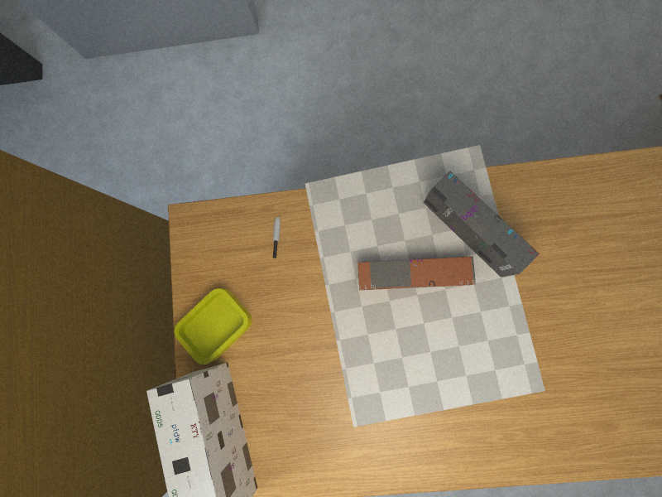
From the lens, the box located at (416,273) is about sixty-six centimetres away.
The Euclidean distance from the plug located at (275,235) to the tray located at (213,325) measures nineteen centimetres.
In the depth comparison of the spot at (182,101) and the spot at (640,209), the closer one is the spot at (640,209).
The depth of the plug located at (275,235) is seventy-two centimetres.
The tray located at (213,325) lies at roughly seventy-one centimetres from the camera.
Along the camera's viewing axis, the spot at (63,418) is fifty-five centimetres out.
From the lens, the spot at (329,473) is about sixty-seven centimetres away.
